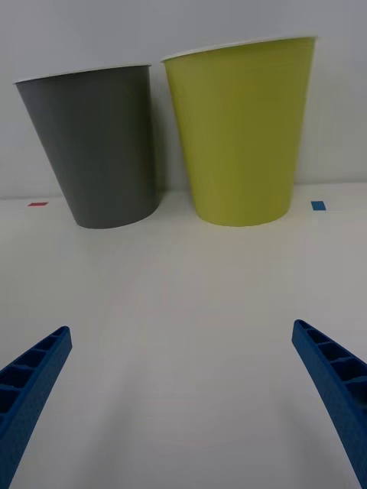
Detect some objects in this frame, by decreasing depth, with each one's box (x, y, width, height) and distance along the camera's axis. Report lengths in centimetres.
1. blue tape piece: [311, 201, 15, 10]; 48.3 cm
2. dark gray paper cup: [15, 65, 143, 163]; 40.3 cm
3. yellow-green paper cup: [163, 37, 153, 189]; 35.7 cm

